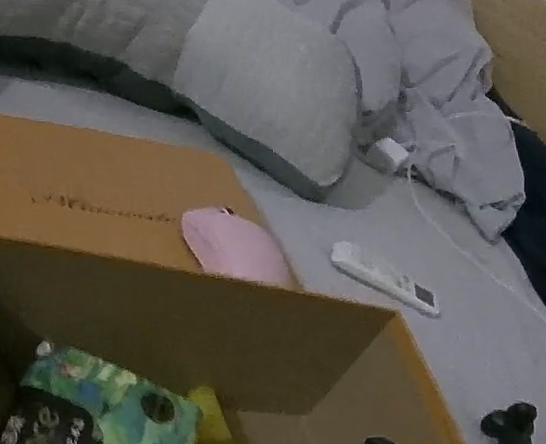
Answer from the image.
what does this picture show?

an open cardboard box with a few things in it, sitting on a bed or couch with grey pillows and a white remote nearby.

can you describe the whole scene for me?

a cardboard box sits open on a light grey sheet, with a colourful green package inside and something pink by its far edge. a white remote lies to the right of the box, with a white cord running past it. behind them are grey pillows and some rumpled grey fabric.

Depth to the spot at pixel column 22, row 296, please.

Roughly 29.1 centimetres.

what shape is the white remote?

long and thin, roughly rectangular

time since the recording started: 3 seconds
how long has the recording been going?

3 seconds

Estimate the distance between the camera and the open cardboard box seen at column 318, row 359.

Estimated at 39.2 centimetres.

